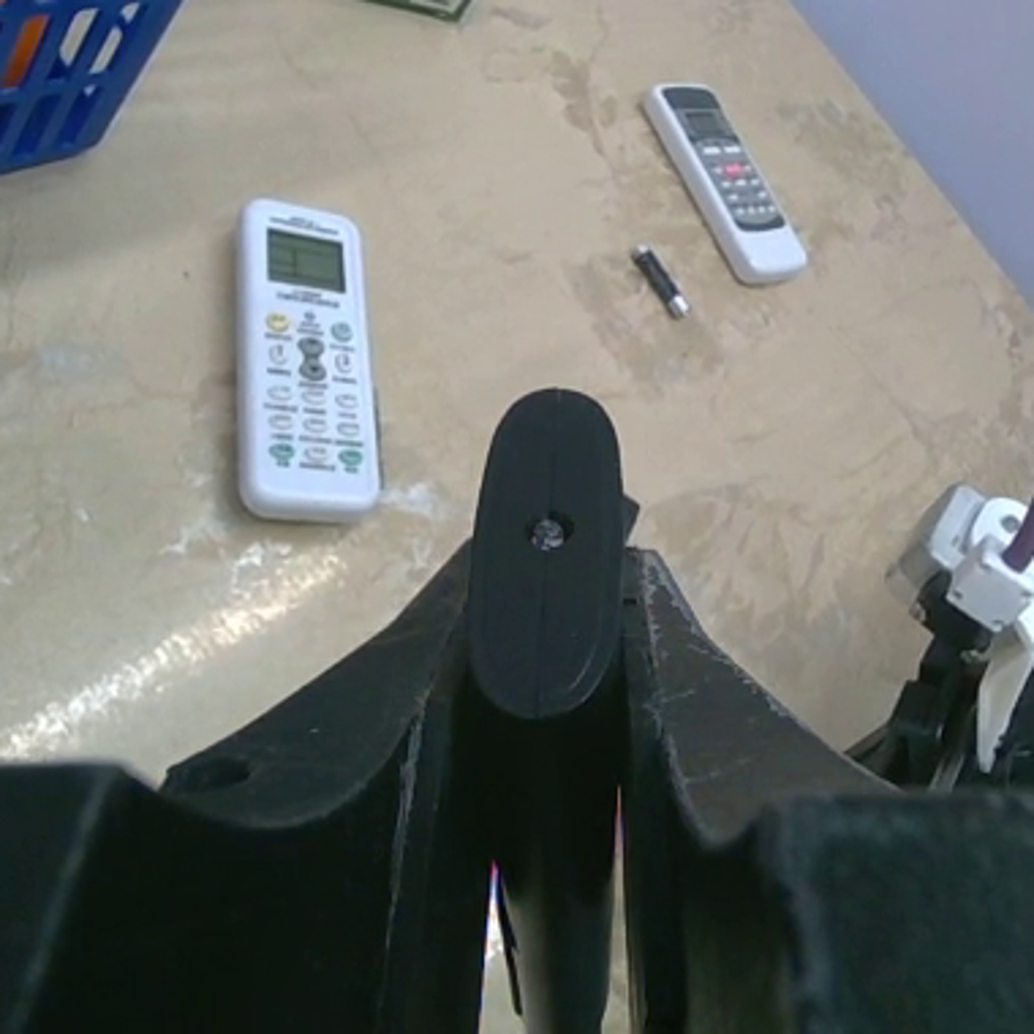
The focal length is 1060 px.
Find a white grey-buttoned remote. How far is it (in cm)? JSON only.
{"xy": [757, 243], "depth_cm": 60.1}
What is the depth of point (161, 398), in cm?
37.7
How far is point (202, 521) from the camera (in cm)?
36.3
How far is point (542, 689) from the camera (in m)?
0.091
